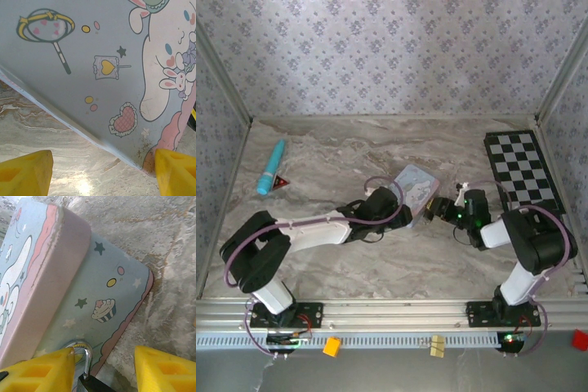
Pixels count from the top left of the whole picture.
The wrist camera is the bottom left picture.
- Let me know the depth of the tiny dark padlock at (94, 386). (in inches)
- Approx. 3.7 in.
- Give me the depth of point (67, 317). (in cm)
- Approx. 8.6 cm.
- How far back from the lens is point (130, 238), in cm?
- Approx. 13.6 cm.
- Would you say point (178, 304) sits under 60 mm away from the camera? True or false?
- False.
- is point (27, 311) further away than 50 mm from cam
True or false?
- True.
